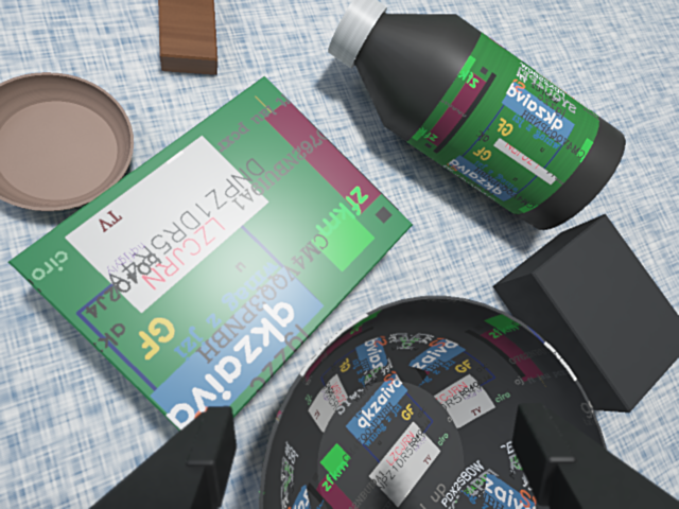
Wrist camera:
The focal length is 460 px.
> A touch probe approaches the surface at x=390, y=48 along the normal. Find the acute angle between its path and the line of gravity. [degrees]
around 48 deg
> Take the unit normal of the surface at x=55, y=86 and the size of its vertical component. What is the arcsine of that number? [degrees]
around 38 deg
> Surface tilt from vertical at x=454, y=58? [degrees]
around 72 deg
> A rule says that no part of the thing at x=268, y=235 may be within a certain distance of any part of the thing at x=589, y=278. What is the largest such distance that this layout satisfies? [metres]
around 0.06m
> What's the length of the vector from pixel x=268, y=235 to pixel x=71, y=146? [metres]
around 0.09m
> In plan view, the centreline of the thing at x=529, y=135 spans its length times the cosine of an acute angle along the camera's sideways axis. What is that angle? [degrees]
around 29 deg
